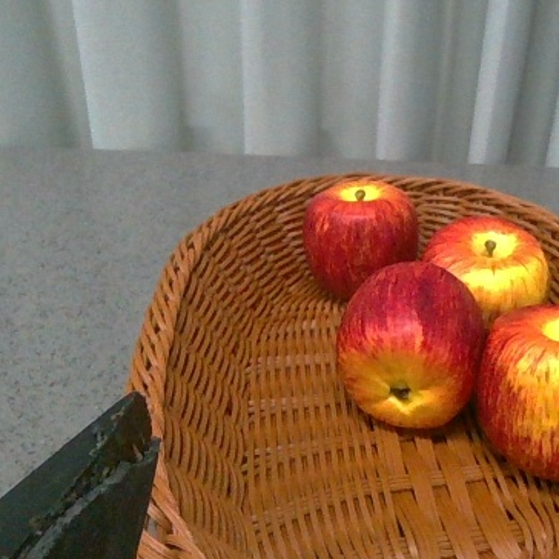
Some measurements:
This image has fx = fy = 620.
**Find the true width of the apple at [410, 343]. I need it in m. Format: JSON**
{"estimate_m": 0.063}

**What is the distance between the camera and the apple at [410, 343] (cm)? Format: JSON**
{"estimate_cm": 25.7}

